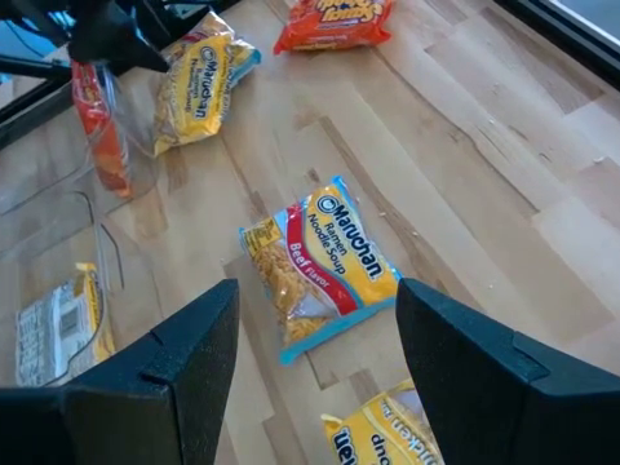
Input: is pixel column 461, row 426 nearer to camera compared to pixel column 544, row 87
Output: Yes
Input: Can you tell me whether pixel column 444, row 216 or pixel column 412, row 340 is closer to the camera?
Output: Pixel column 412, row 340
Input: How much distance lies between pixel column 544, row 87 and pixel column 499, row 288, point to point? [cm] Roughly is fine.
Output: 21 cm
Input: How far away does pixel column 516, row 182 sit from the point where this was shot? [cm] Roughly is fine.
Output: 38 cm
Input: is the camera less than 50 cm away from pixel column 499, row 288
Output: Yes
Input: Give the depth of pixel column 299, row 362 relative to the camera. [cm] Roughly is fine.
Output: 36 cm
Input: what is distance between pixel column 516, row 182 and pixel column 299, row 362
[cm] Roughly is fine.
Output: 25 cm
